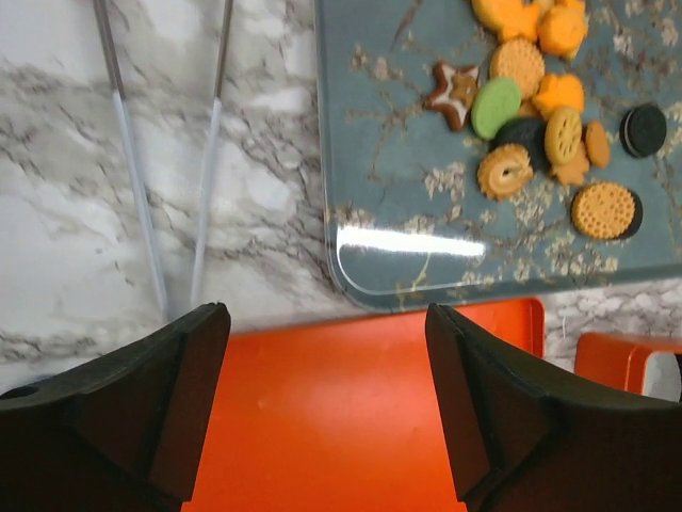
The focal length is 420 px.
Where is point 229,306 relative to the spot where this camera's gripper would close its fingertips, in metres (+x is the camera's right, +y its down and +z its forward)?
(-0.071, 0.012, 0.133)

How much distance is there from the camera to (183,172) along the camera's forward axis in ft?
0.879

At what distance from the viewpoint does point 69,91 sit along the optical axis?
24.5cm

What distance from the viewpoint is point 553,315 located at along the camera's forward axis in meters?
0.372

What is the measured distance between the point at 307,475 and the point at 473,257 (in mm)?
209

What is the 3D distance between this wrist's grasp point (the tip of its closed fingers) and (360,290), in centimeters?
15.7

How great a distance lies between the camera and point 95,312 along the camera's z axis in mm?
256

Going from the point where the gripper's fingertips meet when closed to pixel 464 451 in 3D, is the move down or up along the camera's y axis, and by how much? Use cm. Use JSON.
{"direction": "down", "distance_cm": 2.9}

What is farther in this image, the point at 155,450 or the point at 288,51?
the point at 288,51

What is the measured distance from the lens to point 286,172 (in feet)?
0.948

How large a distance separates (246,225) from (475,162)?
0.184 metres

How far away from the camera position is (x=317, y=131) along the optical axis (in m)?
0.294

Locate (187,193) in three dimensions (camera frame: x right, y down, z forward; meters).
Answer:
(-0.102, -0.044, 0.269)

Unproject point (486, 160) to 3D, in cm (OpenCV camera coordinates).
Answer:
(10.9, -7.7, 32.0)

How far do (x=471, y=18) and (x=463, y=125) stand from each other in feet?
0.284

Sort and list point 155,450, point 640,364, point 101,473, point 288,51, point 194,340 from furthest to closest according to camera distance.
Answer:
1. point 640,364
2. point 288,51
3. point 194,340
4. point 155,450
5. point 101,473

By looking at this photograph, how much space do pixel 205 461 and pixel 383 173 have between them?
23.6 cm

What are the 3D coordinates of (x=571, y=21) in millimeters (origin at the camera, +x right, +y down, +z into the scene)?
(177, -186, 321)

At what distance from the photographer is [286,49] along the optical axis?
28.4 cm

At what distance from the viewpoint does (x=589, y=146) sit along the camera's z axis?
342 mm

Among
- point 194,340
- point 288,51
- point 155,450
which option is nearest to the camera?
point 155,450

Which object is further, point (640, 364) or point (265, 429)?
point (640, 364)

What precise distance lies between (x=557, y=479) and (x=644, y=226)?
424 millimetres

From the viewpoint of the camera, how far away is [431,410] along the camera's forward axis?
33.5cm

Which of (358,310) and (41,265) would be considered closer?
(41,265)

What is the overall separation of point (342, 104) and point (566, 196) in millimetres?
212

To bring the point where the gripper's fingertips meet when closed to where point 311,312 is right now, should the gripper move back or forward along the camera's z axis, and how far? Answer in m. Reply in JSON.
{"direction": "forward", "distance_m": 0.151}
